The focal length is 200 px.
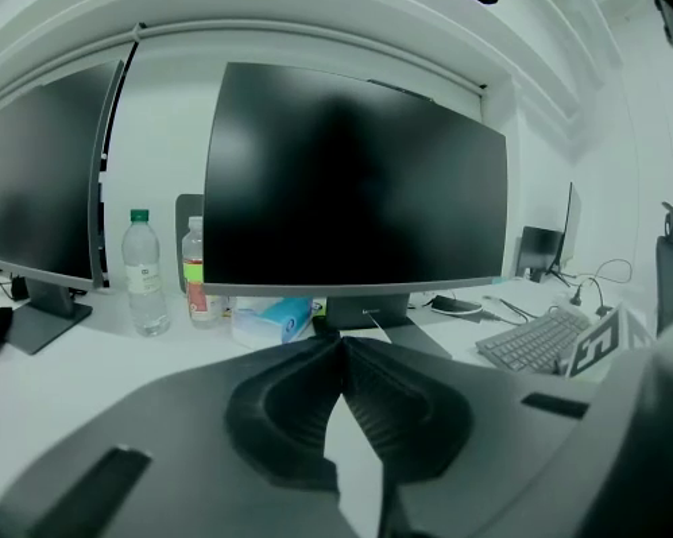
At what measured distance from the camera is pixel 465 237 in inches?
12.39

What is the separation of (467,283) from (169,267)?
88.7 centimetres

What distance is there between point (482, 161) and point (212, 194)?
1.445 ft

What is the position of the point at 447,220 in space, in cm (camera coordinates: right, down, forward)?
(17.9, -7.5, 29.7)

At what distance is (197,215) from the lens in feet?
1.240

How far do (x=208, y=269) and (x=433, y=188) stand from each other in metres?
0.338

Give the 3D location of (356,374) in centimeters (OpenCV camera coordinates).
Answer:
(1.0, 5.4, 9.9)

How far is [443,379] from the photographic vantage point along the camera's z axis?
0.064 metres

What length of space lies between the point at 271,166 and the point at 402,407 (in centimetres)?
25.5

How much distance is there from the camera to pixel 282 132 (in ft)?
0.700

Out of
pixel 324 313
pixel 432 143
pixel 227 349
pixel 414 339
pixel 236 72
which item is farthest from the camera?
pixel 324 313

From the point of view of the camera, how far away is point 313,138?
0.732 feet

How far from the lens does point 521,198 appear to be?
699mm

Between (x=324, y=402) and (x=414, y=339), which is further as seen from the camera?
(x=414, y=339)

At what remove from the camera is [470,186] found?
0.967 feet

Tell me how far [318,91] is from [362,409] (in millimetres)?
328

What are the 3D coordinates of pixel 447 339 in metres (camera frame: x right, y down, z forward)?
(0.220, 0.146, 0.376)

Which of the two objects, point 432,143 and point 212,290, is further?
point 432,143

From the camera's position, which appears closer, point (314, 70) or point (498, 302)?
point (314, 70)

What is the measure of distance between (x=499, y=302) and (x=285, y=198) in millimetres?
683

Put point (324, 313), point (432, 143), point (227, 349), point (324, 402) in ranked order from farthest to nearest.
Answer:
point (324, 313) → point (227, 349) → point (432, 143) → point (324, 402)

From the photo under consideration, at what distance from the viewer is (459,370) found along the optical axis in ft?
0.226

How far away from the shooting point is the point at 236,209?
8.84 inches
